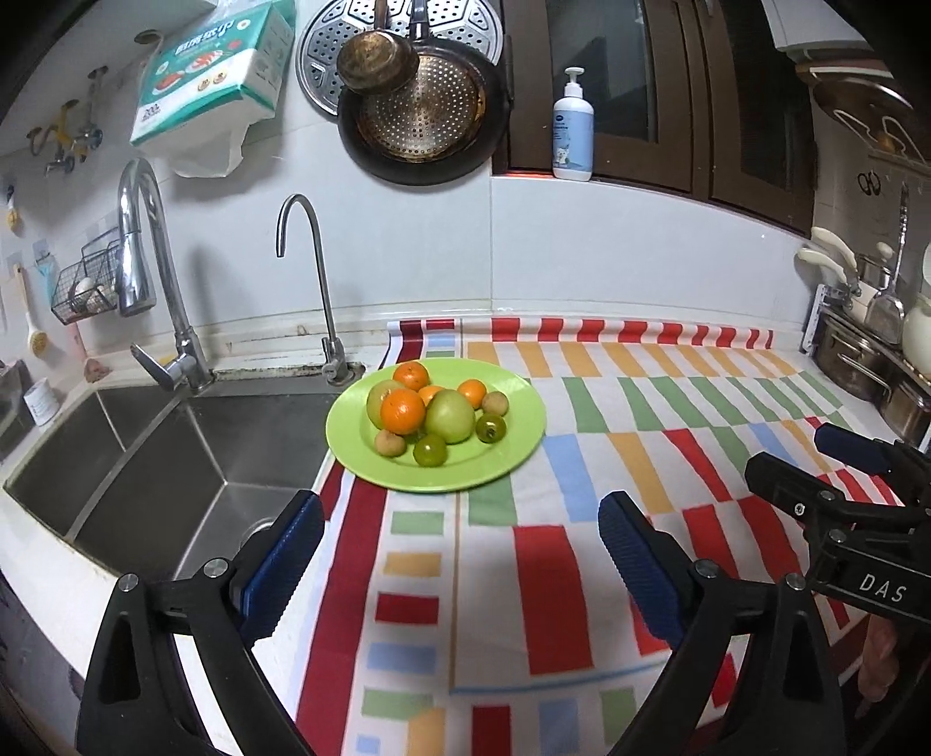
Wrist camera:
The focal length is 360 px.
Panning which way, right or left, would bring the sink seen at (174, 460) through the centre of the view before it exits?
left

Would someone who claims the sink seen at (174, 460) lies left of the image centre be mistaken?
no

